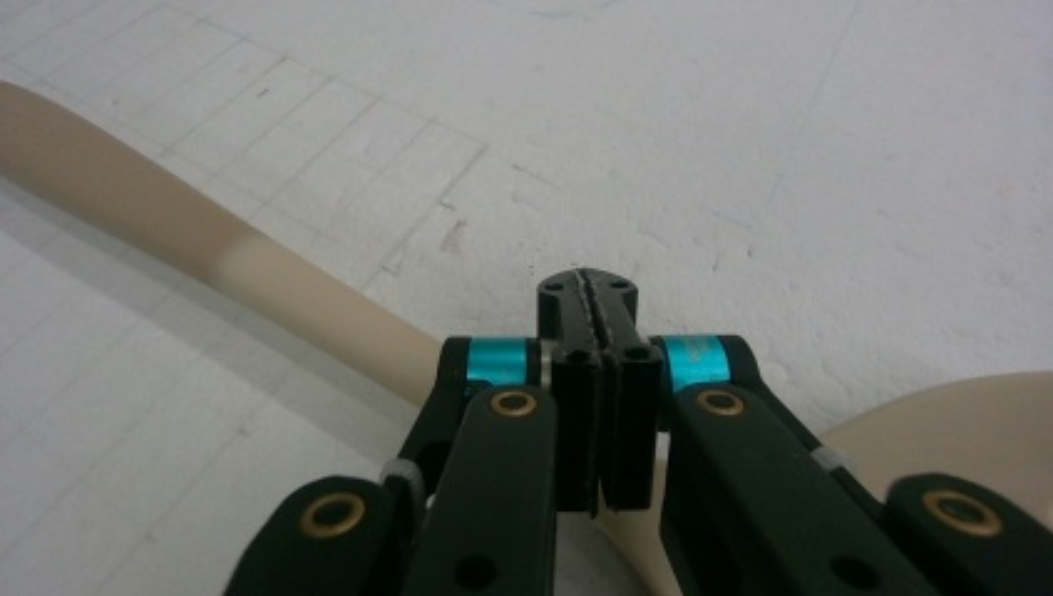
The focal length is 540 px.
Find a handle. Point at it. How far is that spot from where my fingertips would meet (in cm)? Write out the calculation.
Where the fingertips would meet: pixel (569, 328), depth ≈ 11.2 cm
Handle: pixel (150, 197), depth ≈ 13.4 cm
Forward = object depth - fingertip depth = 13.4 - 11.2 = 2.2 cm
Right of the fingertips ≈ -10.3 cm
Down from the fingertips ≈ -3.1 cm
Total distance = √(forward² + right² + down²) = √(2.2² + (-10.3)² + (-3.1)²) = 11.0 cm
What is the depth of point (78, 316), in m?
0.13
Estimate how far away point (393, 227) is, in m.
0.14
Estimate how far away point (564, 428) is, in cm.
7.3
